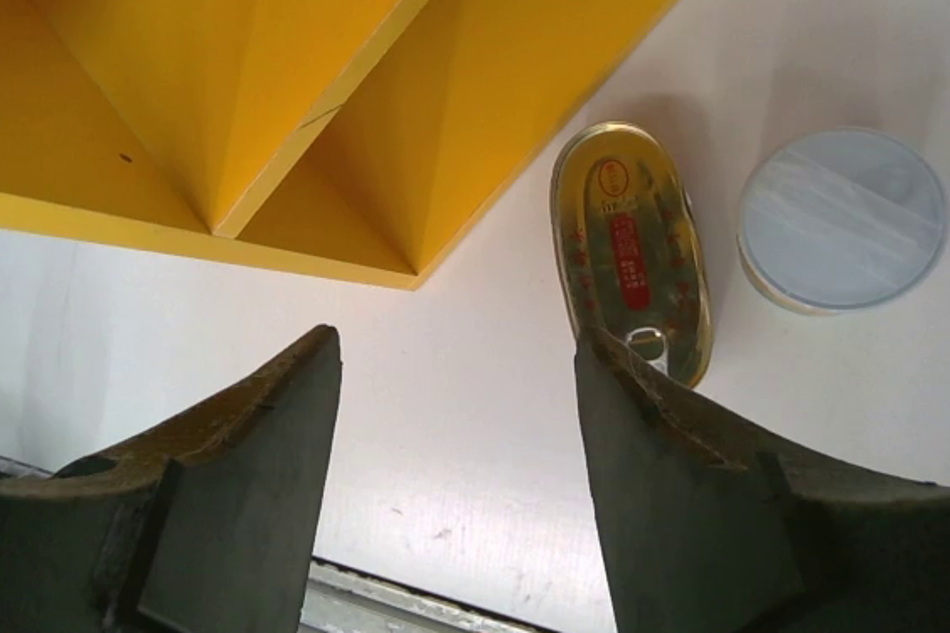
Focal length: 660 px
> Still short of the oval gold-lidded metal tin at pixel 629,251 after the jaws advance 60 mm straight ahead? Answer yes or no.
Yes
> How far should you strafe to line up with the oval gold-lidded metal tin at pixel 629,251?
The lateral shift required before the jaws line up with the oval gold-lidded metal tin at pixel 629,251 is 87 mm right.
